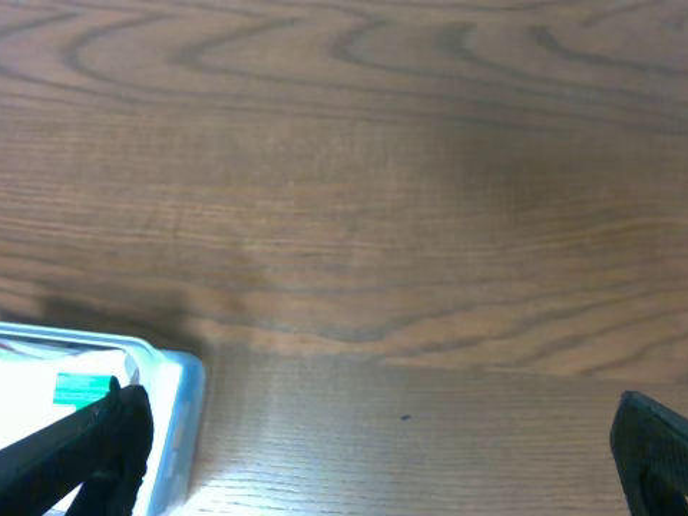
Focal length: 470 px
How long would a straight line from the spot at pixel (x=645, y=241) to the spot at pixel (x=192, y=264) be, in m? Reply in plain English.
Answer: About 0.343 metres apart.
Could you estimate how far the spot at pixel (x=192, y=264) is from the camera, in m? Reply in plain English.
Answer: 0.369 metres, roughly.
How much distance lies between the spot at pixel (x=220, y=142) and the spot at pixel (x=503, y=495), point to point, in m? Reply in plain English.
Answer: Estimated: 0.339 metres.
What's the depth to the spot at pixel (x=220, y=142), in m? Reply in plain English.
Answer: The camera is 0.388 metres from the spot at pixel (x=220, y=142).
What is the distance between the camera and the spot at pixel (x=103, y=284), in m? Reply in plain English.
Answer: Looks like 0.375 metres.
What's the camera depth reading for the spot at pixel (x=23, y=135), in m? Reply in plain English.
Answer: Approximately 0.413 metres.
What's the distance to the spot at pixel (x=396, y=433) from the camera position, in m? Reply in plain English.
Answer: The spot at pixel (x=396, y=433) sits about 0.323 metres away.
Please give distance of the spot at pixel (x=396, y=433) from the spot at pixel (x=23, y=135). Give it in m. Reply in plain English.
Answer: Roughly 0.392 metres.
